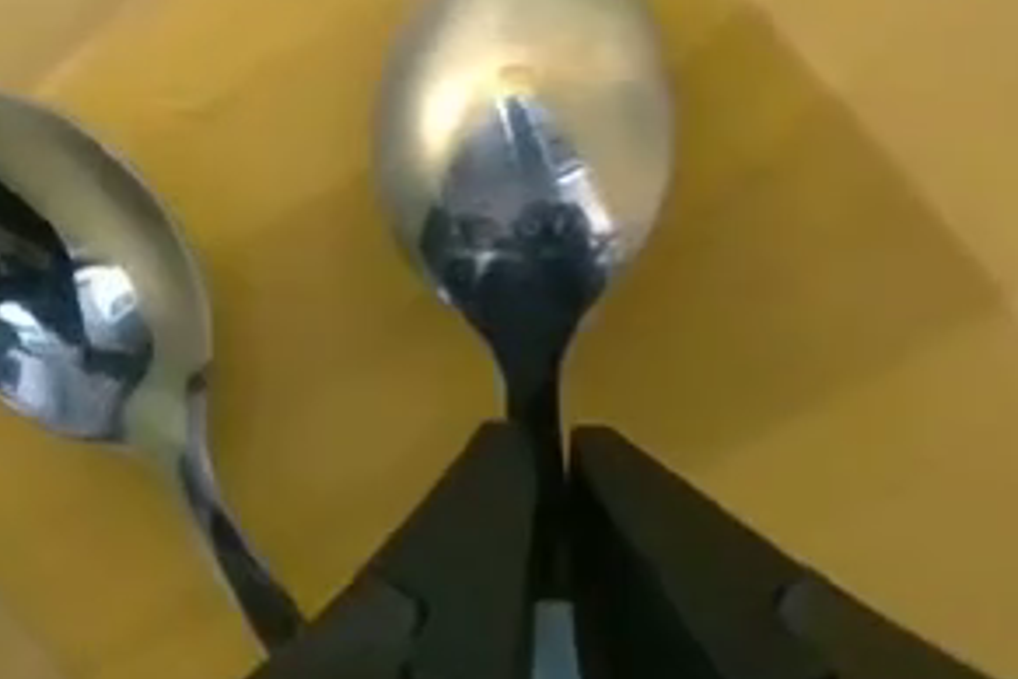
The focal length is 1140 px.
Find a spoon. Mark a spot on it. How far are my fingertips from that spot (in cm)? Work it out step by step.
Where the fingertips would meet: at (552, 471), depth ~ 11.0 cm
Spoon: at (36, 239), depth ~ 11.0 cm
Ahead = object depth - fingertip depth = 11.0 - 11.0 = 0.0 cm
Right of the fingertips ~ -5.0 cm
Down from the fingertips ~ -2.2 cm
Straight-line distance = sqrt(ahead**2 + right**2 + down**2) = sqrt(0.0**2 + (-5.0)**2 + (-2.2)**2) = 5.5 cm
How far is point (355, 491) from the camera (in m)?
0.12
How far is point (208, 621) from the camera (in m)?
0.13
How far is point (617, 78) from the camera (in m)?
0.11
